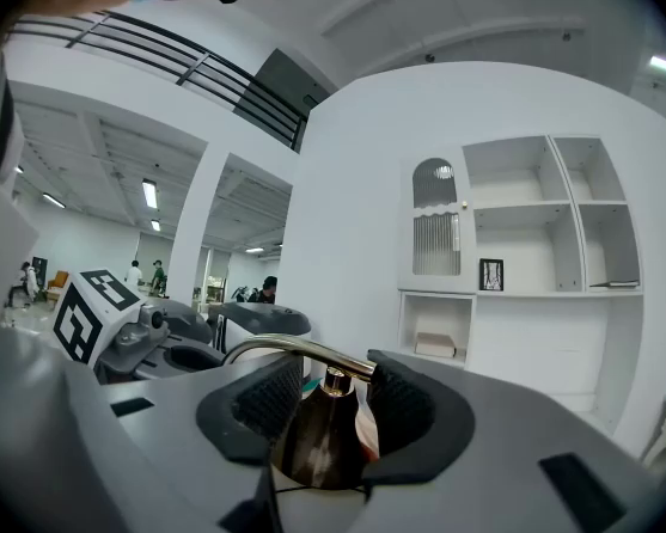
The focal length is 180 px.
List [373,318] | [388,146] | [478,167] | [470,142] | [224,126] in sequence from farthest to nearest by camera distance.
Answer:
[224,126], [388,146], [373,318], [478,167], [470,142]

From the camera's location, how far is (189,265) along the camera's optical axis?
1.192 meters

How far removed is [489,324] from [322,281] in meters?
1.080

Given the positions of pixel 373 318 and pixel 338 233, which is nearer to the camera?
pixel 373 318

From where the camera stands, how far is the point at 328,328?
4.099 feet

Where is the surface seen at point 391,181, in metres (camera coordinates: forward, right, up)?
(1.089, 0.385, 0.566)

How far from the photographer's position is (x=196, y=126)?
110.5 centimetres

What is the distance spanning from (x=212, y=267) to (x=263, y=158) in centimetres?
583.0

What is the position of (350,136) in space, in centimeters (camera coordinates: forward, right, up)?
(144.4, 15.8, 119.9)

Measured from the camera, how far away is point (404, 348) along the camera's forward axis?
0.711 m

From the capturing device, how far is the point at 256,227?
3957mm

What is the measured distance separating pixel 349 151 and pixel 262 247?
4685 millimetres

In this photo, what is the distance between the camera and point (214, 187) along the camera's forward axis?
1.310m

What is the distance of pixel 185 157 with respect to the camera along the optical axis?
1362 millimetres

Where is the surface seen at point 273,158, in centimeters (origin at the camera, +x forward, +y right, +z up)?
(175.7, -66.4, 118.3)

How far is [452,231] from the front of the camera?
59.5 cm

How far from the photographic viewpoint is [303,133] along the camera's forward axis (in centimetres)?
217.3

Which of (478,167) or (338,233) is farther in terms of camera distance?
(338,233)

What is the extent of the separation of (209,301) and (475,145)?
771.6cm

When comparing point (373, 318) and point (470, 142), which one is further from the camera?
point (373, 318)

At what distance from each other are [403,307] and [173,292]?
60.13 inches

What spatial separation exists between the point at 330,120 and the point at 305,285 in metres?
1.867

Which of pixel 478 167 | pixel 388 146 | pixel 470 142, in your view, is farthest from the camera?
pixel 388 146
